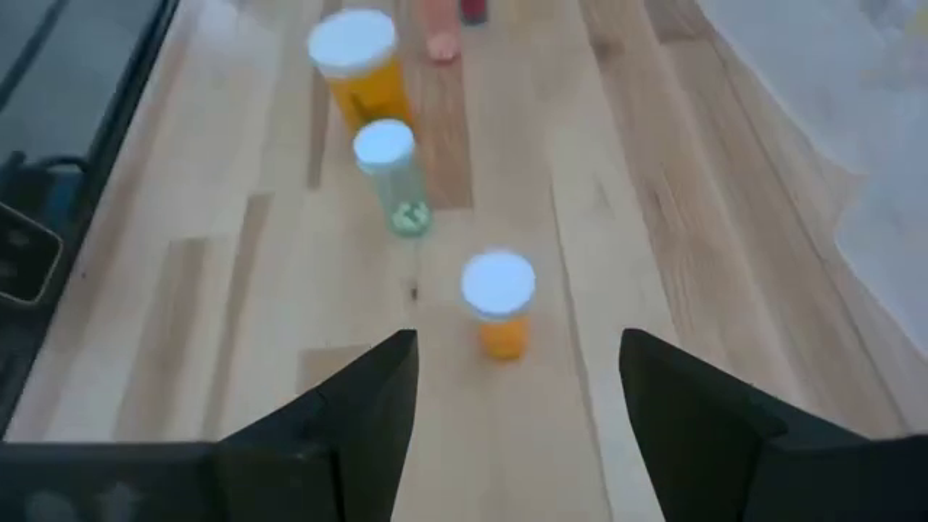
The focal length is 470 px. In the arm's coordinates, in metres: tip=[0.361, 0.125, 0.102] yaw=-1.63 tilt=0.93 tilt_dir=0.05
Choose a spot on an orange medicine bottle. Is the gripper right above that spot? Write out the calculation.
Orange medicine bottle: pixel (498, 277)
Where the gripper would land: (528, 441)
Error right in the image ~ -0.006 m
Error up in the image ~ 0.043 m
Image right, in the arm's axes = (cos(yaw), sin(yaw)) = (cos(-1.63), sin(-1.63)) = (-0.059, -0.998)
Image up, in the arm's axes = (-sin(yaw), cos(yaw)) = (0.998, -0.059)
Move = error right * image right + error up * image up = -0.006 * (-0.059, -0.998) + 0.043 * (0.998, -0.059) = (0.043, 0.003) m
New position = tip + move = (0.361, 0.125) + (0.043, 0.003) = (0.404, 0.128) m
Distance to move = sqrt(0.043**2 + 0.003**2) = 0.043 m
Lined up (within 0.02 m)? 0.043 >= 0.02, so no
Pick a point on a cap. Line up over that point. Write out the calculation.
Cap: pixel (384, 139)
Where the gripper would land: (528, 441)
Error right in the image ~ -0.052 m
Error up in the image ~ 0.114 m
Image right, in the arm's axes = (cos(yaw), sin(yaw)) = (cos(-1.63), sin(-1.63)) = (-0.059, -0.998)
Image up, in the arm's axes = (-sin(yaw), cos(yaw)) = (0.998, -0.059)
Move = error right * image right + error up * image up = -0.052 * (-0.059, -0.998) + 0.114 * (0.998, -0.059) = (0.117, 0.045) m
New position = tip + move = (0.361, 0.125) + (0.117, 0.045) = (0.478, 0.170) m
Distance to move = sqrt(0.117**2 + 0.045**2) = 0.125 m
Already lined up (within 0.02 m)? 0.125 >= 0.02, so no
